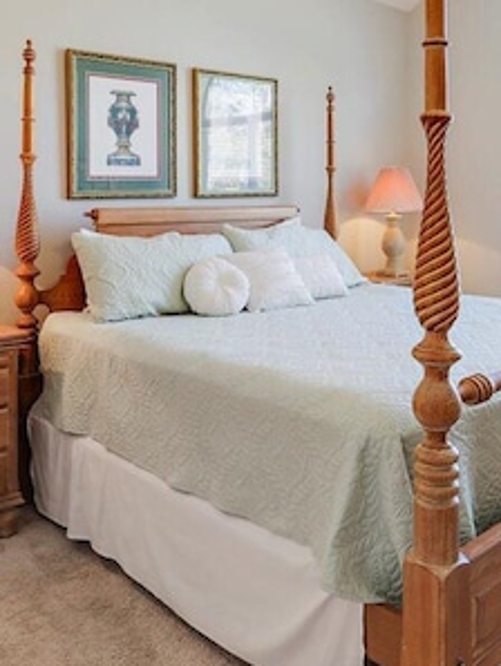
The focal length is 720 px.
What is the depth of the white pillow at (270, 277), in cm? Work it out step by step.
Endpoints: (226, 258), (312, 303)
True size ≈ 43.0 cm
Size in pixels = √((312 - 226)² + (303 - 258)²) = 97 px
Depth = focal length × true size / size in pixels = 720 × 43.0 / 97 = 319.2 cm
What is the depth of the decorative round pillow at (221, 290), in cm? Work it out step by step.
Endpoints: (182, 286), (250, 286)
True size ≈ 28.1 cm
Size in pixels = 250 - 182 = 68 px
Depth = focal length × true size / size in pixels = 720 × 28.1 / 68 = 297.5 cm
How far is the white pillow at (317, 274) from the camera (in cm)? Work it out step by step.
Endpoints: (293, 258), (347, 294)
True size ≈ 30.7 cm
Size in pixels = √((347 - 293)² + (294 - 258)²) = 65 px
Depth = focal length × true size / size in pixels = 720 × 30.7 / 65 = 340.1 cm
